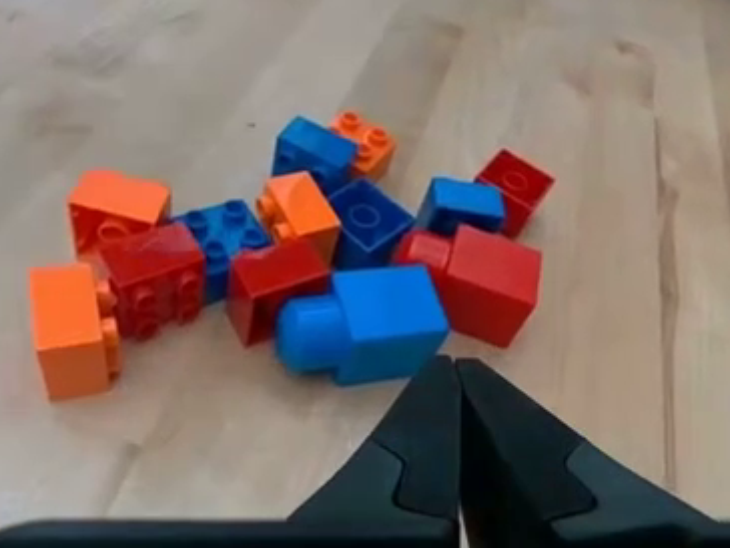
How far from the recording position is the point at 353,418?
23.7 cm

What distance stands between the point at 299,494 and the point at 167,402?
0.182 feet

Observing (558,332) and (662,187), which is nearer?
(558,332)

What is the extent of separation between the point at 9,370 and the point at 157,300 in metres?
0.053

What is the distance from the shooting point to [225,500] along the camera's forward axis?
0.683 ft

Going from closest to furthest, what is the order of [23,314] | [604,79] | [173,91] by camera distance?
[23,314] < [173,91] < [604,79]

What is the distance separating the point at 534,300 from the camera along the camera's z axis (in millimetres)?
255

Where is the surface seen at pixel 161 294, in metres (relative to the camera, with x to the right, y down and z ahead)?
(-0.071, 0.007, 0.230)

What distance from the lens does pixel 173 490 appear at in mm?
207

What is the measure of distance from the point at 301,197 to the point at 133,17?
18.2 cm

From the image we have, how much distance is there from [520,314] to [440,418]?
18.7 centimetres

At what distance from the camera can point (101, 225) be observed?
0.241 m

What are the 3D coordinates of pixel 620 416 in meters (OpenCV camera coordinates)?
(0.107, 0.059, 0.266)

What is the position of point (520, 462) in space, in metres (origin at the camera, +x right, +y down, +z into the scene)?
(0.016, 0.020, 0.067)

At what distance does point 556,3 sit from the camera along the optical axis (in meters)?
0.503

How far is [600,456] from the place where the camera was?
6.8cm

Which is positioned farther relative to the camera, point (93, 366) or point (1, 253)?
point (1, 253)

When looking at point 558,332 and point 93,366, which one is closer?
point 93,366

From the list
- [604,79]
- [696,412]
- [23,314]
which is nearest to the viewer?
[23,314]

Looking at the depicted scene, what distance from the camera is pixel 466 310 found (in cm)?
26.5

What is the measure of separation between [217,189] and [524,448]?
0.805 feet

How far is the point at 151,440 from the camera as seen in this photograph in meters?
0.215

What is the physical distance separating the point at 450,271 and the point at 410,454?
18.7 centimetres
